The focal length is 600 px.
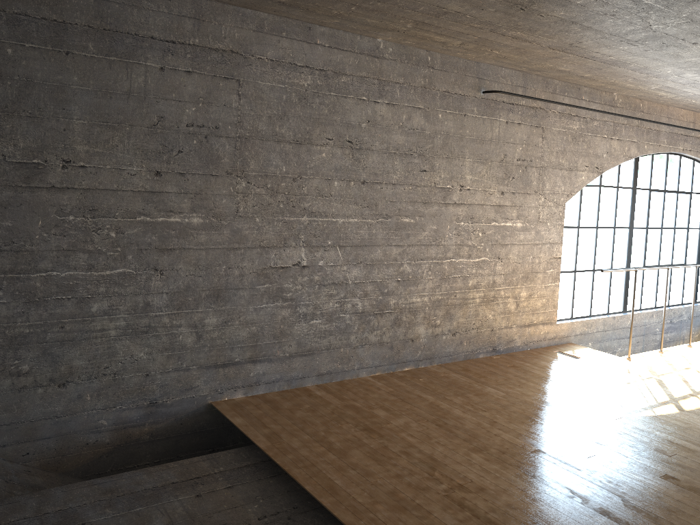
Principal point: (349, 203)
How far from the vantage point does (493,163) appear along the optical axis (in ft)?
17.0

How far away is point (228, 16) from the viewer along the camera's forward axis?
3758 millimetres

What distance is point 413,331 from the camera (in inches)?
189

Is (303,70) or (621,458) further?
(303,70)

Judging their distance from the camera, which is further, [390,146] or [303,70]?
[390,146]

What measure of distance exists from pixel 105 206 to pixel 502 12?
2560mm

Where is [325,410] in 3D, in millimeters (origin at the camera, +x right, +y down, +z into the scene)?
(-154, 1315, 3840)

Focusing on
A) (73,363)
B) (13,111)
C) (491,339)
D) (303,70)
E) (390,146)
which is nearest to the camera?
(13,111)

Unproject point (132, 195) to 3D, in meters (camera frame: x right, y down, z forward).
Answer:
(-1.26, -0.05, 3.50)

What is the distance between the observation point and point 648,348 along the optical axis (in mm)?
6806

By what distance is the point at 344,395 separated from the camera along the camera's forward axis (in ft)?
13.5

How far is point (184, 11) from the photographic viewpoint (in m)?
3.60

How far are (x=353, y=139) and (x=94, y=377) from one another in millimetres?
2265

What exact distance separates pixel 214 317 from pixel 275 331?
0.47 m

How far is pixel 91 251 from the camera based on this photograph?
11.1ft

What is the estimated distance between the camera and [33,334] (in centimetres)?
326

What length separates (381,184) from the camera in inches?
178

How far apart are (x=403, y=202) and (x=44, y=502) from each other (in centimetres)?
296

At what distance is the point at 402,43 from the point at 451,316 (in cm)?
224

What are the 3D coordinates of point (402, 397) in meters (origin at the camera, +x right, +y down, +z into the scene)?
(0.37, 1.33, 4.16)

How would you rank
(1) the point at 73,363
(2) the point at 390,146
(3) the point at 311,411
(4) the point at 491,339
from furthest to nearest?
(4) the point at 491,339 > (2) the point at 390,146 > (3) the point at 311,411 > (1) the point at 73,363

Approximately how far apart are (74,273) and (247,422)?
131 cm

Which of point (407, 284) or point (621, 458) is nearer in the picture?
point (621, 458)
